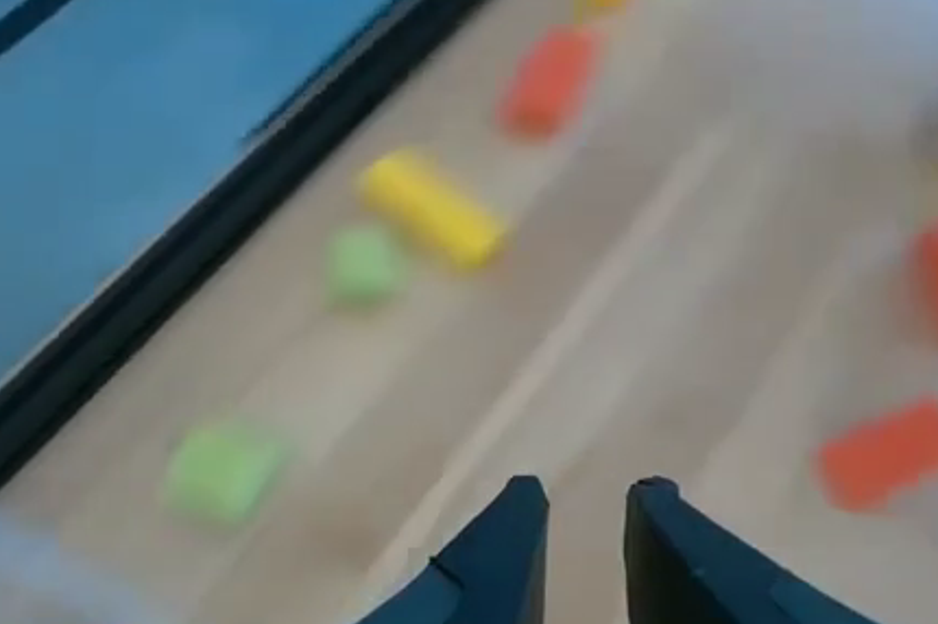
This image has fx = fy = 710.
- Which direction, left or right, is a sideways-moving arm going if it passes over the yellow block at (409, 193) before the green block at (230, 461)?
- Left.
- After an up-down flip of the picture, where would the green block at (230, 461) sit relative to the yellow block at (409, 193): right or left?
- Left.
